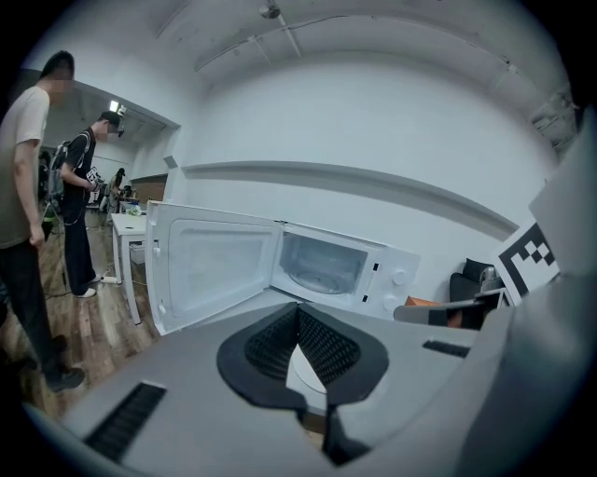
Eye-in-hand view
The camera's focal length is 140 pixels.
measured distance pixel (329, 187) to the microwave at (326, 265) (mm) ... 713
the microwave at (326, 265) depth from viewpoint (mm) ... 698
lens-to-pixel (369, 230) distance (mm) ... 1032
